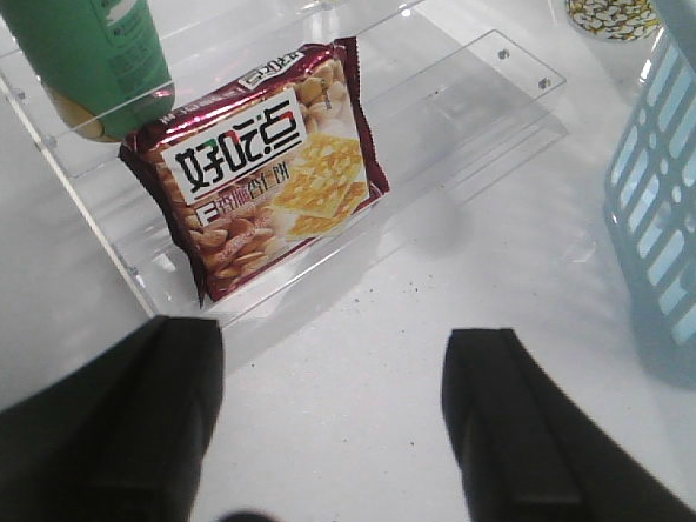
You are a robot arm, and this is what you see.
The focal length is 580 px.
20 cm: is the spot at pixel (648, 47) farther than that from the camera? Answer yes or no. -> yes
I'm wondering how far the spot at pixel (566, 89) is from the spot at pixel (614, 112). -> 4.2 cm
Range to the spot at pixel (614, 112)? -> 46.6 cm
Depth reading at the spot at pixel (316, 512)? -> 32.1 cm
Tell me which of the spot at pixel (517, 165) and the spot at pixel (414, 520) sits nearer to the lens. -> the spot at pixel (414, 520)
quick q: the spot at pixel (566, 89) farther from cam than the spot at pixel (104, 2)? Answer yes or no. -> yes
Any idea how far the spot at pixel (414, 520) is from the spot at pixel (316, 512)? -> 5.2 cm
